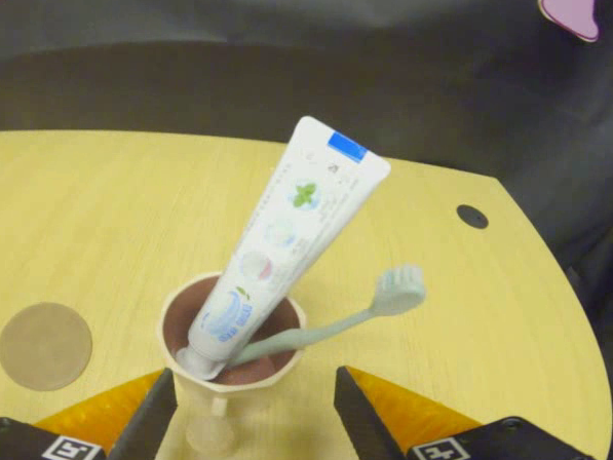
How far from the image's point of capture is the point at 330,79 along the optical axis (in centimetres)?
41.8

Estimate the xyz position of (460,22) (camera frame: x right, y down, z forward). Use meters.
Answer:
(0.223, -0.313, 0.323)

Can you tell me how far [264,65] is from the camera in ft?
1.306

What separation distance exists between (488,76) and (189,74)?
1.448 feet

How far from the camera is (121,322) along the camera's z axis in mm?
237

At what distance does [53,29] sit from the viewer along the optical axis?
0.937 ft

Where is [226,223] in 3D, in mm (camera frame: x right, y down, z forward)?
(-88, -8, 356)

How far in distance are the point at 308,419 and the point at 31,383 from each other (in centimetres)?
22.8

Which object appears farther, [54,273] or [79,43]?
[79,43]

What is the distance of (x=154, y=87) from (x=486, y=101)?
1.672ft

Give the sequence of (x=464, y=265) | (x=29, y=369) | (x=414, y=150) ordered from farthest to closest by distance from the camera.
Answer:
1. (x=414, y=150)
2. (x=464, y=265)
3. (x=29, y=369)

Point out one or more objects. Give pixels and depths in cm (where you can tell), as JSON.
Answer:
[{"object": "pale green toothbrush", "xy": [398, 293]}, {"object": "pale cup", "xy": [231, 383]}, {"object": "round brown coaster", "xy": [45, 346], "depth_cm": 19.6}, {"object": "desk", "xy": [65, 208], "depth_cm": 32.1}, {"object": "white toothpaste tube", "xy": [285, 239]}]

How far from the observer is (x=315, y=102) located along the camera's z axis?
45.0 cm

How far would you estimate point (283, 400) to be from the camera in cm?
22.1

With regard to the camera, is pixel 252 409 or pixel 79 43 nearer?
pixel 252 409

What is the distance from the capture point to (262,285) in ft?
0.481

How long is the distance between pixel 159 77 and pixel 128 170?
16.7cm

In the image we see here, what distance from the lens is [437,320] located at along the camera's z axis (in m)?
0.303
